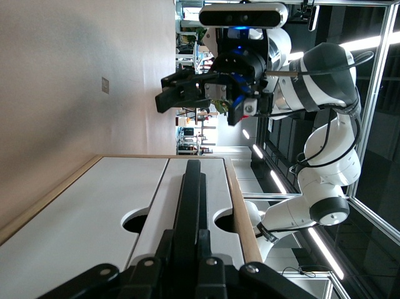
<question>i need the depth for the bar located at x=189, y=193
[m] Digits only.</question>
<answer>0.198</answer>
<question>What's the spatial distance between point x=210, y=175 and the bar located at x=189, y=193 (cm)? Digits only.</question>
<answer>11.0</answer>
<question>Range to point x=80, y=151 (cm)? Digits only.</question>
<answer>32.7</answer>
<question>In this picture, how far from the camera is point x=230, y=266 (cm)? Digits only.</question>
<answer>12.2</answer>
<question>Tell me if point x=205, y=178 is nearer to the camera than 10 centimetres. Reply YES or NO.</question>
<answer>NO.</answer>
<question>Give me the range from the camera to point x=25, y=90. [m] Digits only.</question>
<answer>0.221</answer>
